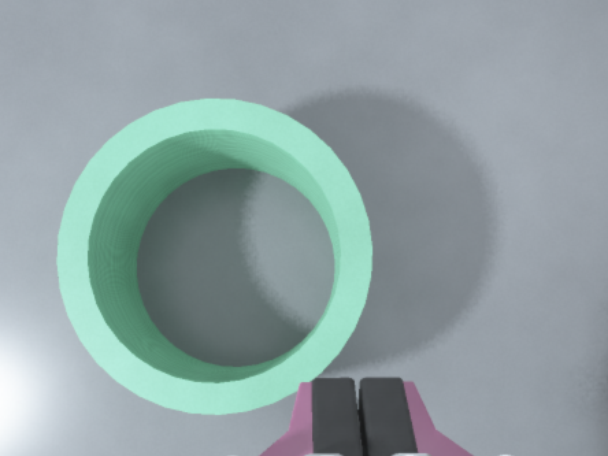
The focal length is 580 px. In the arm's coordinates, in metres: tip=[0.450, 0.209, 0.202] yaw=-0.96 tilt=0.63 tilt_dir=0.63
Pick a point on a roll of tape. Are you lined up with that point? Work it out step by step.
Roll of tape: at (123, 217)
Going straight down, the gripper lands at: (335, 361)
Error right in the image ≈ -0.072 m
Error up in the image ≈ 0.052 m
Image right, in the arm's axes = (cos(yaw), sin(yaw)) = (cos(-0.96), sin(-0.96)) = (0.574, -0.819)
Image up, in the arm's axes = (-sin(yaw), cos(yaw)) = (0.819, 0.574)
Move = error right * image right + error up * image up = -0.072 * (0.574, -0.819) + 0.052 * (0.819, 0.574) = (0.001, 0.089) m
New position = tip + move = (0.450, 0.209) + (0.001, 0.089) = (0.451, 0.298) m
Distance to move = sqrt(0.001^2 + 0.089^2) = 0.089 m
Lined up (within 0.02 m)? 0.089 >= 0.02, so no
